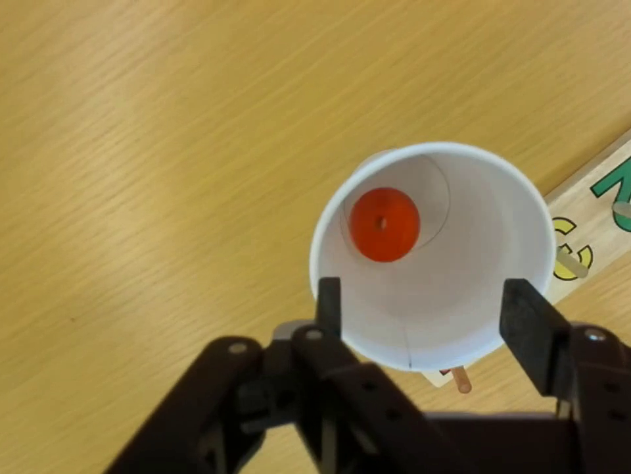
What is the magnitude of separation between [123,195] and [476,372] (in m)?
0.245

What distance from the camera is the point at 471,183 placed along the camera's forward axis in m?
0.229

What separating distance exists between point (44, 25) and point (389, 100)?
0.184 metres

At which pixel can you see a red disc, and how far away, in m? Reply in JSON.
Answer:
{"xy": [396, 238], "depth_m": 0.248}

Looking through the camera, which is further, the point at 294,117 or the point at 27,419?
the point at 27,419

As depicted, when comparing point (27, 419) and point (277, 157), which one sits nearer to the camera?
point (277, 157)

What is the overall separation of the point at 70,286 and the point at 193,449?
9.99 inches

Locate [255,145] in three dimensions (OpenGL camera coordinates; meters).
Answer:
(-0.033, 0.051, -0.272)

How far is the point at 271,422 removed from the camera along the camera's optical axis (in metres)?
0.117

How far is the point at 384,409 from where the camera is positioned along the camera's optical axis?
0.088 meters

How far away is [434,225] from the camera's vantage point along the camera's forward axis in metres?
0.276

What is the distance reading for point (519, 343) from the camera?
15.0 cm

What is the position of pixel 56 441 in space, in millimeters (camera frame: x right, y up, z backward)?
(-179, -141, -340)

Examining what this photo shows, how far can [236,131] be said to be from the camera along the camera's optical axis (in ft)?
0.886

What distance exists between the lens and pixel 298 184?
278mm

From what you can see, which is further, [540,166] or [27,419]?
[27,419]

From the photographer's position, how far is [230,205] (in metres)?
0.284

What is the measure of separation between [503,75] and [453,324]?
143mm
